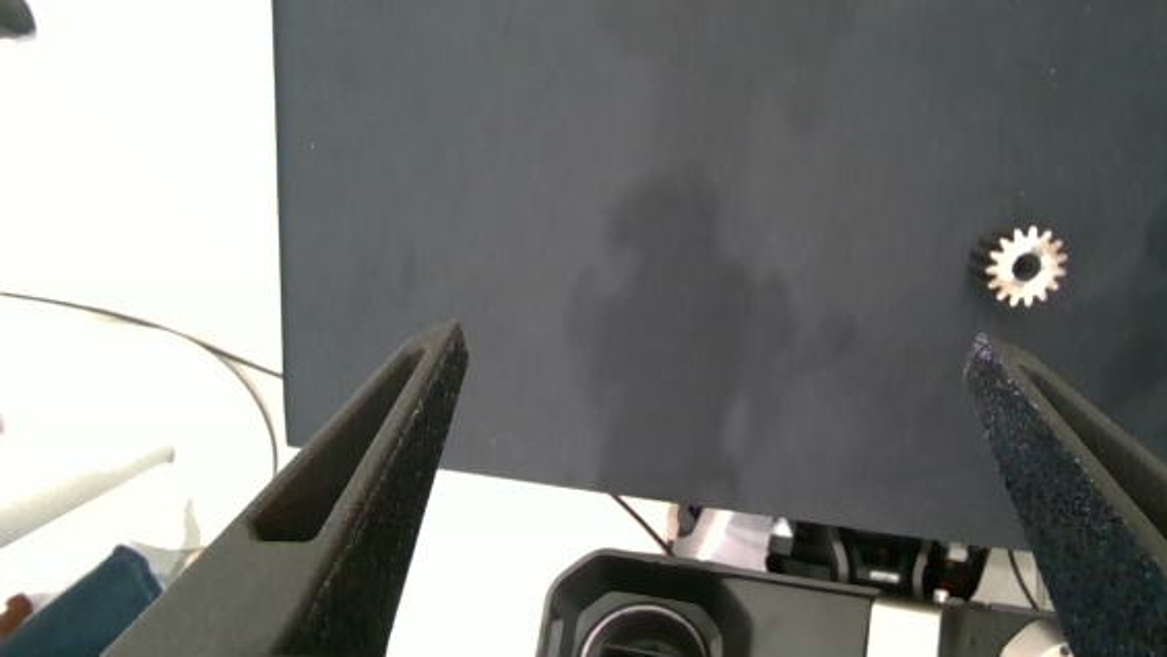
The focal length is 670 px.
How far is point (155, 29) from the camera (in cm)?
104.2
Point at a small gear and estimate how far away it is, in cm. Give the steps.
Location: (1021, 257)
Edges: (986, 281), (1060, 249)
Size in the image = sqrt((1060 - 986)^2 + (281 - 249)^2) = 81 px
True size: about 4.1 cm
Distance from the camera = focal length * true size / size in the image = 670 * 4.1 / 81 = 33.9 cm
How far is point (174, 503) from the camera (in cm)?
127.7
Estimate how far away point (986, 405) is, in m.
0.121
